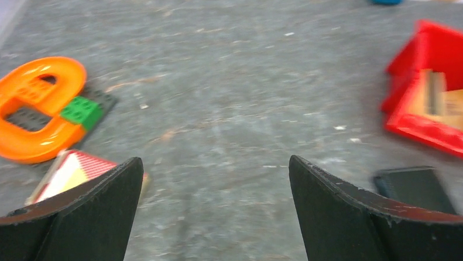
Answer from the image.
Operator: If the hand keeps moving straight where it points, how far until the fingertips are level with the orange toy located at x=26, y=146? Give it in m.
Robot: 0.077
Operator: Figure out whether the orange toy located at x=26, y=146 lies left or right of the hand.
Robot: left
